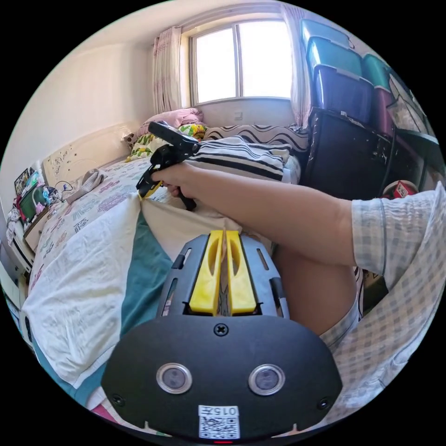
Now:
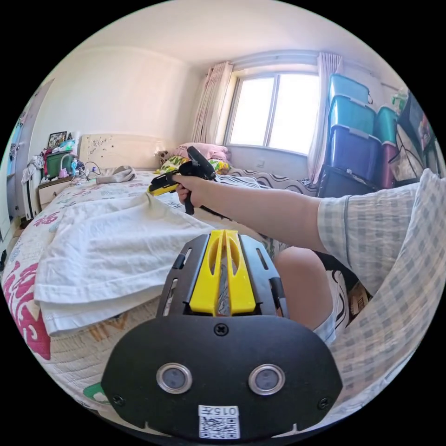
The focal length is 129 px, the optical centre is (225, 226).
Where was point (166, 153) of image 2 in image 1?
[132, 136]
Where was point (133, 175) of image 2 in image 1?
[102, 176]
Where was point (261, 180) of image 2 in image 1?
[245, 134]
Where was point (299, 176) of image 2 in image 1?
[286, 122]
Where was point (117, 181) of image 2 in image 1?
[88, 190]
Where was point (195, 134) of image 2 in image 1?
[158, 105]
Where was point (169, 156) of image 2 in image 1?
[136, 137]
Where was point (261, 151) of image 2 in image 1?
[236, 103]
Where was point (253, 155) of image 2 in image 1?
[228, 109]
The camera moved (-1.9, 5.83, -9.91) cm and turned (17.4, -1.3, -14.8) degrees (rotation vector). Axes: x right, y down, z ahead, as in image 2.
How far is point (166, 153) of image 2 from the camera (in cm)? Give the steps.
Same point in image 1: (132, 136)
Lens distortion: too large to triangulate
Depth by eye ~ 208.7 cm
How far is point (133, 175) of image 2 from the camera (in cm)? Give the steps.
Same point in image 1: (102, 176)
Lens distortion: too large to triangulate
Depth by eye ~ 88.9 cm
